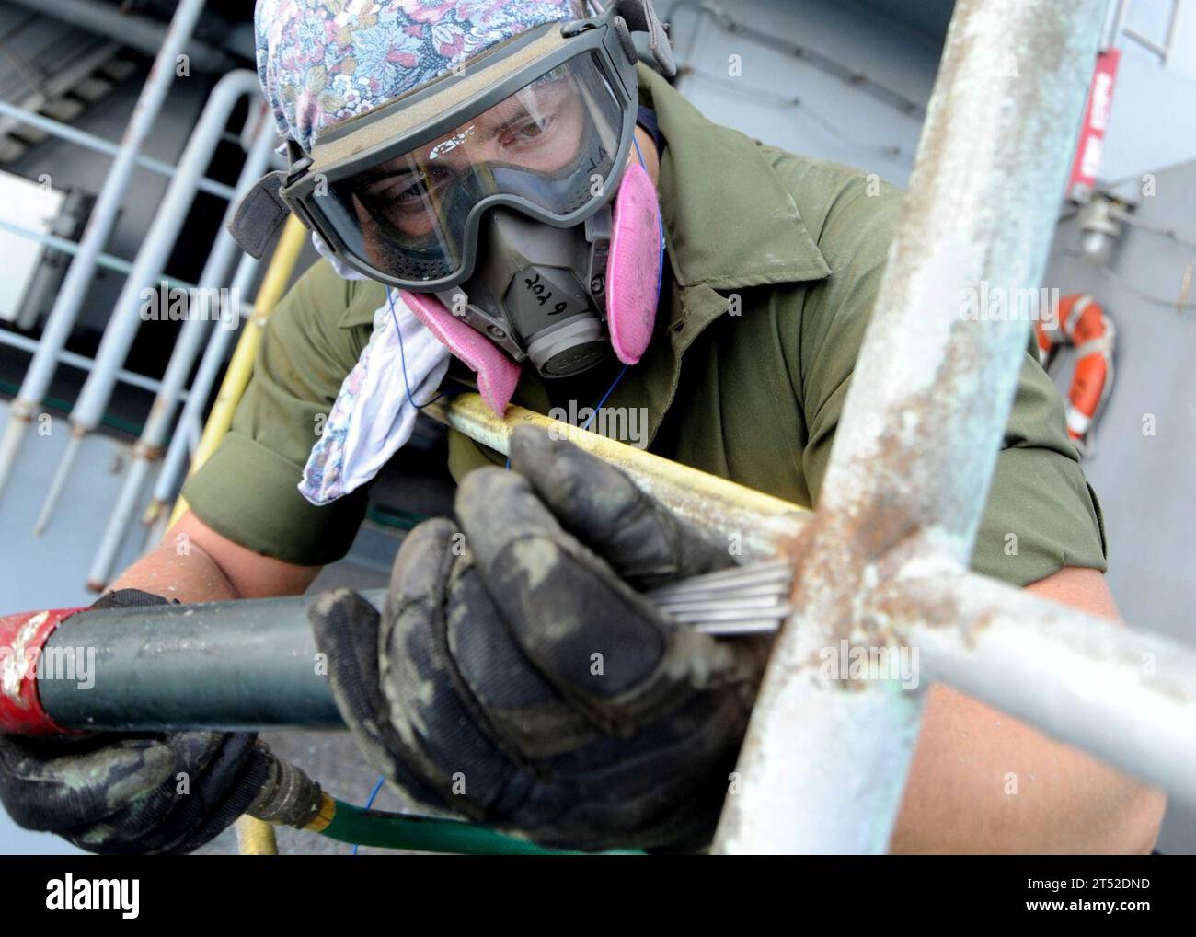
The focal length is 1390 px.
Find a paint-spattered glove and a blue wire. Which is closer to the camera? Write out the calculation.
Paint-spattered glove: pixel (548, 661), depth ≈ 56.4 cm
Blue wire: pixel (405, 360), depth ≈ 87.4 cm
Comparison: 56.4 < 87.4
Closer: paint-spattered glove
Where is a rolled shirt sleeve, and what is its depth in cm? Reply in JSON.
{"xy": [288, 429], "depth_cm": 99.2}
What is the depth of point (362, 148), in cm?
78.0
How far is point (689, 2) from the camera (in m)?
1.387
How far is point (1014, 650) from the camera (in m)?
0.527
